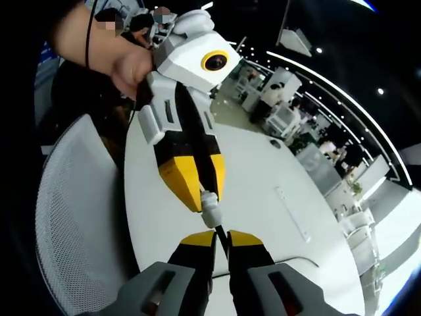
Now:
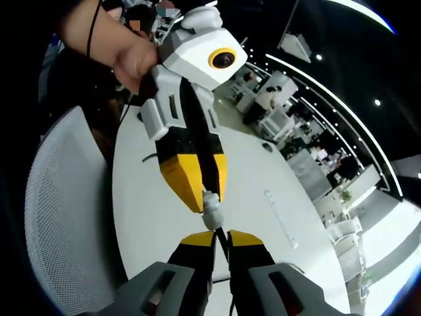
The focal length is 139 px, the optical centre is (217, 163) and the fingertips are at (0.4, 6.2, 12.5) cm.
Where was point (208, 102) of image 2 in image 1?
[204, 104]
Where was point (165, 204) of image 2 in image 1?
[172, 204]
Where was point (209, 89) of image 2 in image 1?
[205, 92]
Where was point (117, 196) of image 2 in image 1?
[129, 198]
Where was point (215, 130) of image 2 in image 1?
[211, 131]
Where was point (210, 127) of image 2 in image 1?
[207, 128]
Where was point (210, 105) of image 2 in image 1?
[206, 107]
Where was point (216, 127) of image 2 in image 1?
[213, 128]
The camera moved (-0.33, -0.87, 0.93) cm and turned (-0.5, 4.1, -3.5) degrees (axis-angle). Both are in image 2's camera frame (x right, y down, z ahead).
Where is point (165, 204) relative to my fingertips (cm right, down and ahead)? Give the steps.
Same point in image 1: (172, 204)
Lens distortion: small
With the camera's turn undone = (172, 204) rotated by (0.5, -4.1, 3.5) degrees = (158, 201)
Shift in x = 158 − 165 = -7 px, too small to triangulate
Depth ≈ 31.6 cm
Right of the camera ≈ -12.7 cm
Down from the camera ≈ 10.1 cm
From the fingertips = (right, down, depth) − fingertips = (-12.7, 10.1, 31.6) − (0.4, 6.2, 12.5) = (-13.1, 3.9, 19.1) cm
Between the fingers? no
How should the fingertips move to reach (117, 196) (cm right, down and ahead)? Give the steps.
Same point in image 1: (129, 198)
Lens distortion: too large to triangulate
Depth ≈ 25.1 cm
Right of the camera ≈ -22.7 cm
Down from the camera ≈ 7.5 cm
From the fingertips = (right, down, depth) − fingertips = (-22.7, 7.5, 25.1) − (0.4, 6.2, 12.5) = (-23.1, 1.3, 12.6) cm
Between the fingers? no
